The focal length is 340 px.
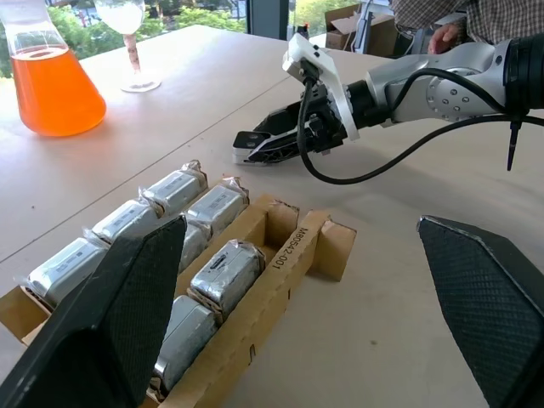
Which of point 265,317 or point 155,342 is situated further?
point 265,317

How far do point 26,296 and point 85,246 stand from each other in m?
0.042

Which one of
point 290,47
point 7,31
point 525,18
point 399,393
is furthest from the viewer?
point 525,18

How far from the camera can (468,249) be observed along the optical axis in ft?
0.246

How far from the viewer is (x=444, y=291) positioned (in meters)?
0.085

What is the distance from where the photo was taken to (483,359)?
0.071 metres

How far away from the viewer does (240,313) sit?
0.639ft

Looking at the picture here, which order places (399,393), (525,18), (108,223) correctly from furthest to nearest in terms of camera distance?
(525,18), (108,223), (399,393)

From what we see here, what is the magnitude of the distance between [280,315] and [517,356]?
0.568 ft

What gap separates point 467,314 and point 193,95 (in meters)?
0.505

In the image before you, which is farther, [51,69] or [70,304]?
[51,69]

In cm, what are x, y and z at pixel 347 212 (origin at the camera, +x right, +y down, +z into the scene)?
(7.0, 0.6, 31.1)

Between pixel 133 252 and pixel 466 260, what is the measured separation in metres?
0.074

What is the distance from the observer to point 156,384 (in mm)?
157

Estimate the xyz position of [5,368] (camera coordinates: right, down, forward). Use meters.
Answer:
(-0.157, 0.096, 0.193)

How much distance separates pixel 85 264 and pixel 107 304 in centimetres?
17.2

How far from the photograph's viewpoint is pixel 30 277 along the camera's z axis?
7.71 inches

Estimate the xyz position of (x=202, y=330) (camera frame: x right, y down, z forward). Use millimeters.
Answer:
(-37, 67, 178)

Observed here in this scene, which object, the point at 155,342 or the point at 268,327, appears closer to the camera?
the point at 155,342

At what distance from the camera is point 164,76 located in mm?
567

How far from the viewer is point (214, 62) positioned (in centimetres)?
62.6

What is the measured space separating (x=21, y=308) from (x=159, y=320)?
17.5 centimetres

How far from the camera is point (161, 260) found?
0.272 feet
